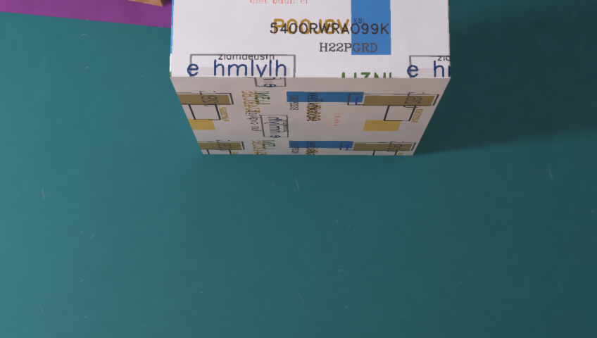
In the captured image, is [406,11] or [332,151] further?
[332,151]

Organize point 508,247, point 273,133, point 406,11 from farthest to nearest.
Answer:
point 508,247 → point 273,133 → point 406,11

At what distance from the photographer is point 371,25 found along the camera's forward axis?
62.9 centimetres

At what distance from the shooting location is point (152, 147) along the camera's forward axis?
83.8 centimetres

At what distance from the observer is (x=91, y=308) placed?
0.81m

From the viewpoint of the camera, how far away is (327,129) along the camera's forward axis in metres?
0.75

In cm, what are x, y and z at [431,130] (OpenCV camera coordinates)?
(11.1, -3.2, 84.0)

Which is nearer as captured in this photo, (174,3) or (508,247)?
(174,3)

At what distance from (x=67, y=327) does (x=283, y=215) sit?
194 mm

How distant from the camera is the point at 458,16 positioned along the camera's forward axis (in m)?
0.86

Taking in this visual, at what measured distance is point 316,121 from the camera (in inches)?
28.68

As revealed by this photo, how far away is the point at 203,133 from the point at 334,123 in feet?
0.34

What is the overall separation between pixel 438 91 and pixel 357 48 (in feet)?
0.21

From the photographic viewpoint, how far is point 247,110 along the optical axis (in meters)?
0.70

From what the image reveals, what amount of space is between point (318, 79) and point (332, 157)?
213 millimetres

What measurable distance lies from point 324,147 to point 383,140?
2.03 inches

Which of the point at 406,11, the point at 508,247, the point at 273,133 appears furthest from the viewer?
the point at 508,247

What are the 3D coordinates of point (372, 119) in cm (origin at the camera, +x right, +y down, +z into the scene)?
(5.3, -3.5, 72.1)

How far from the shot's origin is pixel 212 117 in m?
0.72

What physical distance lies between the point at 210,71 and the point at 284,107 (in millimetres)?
84

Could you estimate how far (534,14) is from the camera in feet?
2.82

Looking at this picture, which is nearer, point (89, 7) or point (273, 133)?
point (273, 133)

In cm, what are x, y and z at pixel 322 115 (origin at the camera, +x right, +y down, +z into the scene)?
(1.7, -3.8, 71.1)
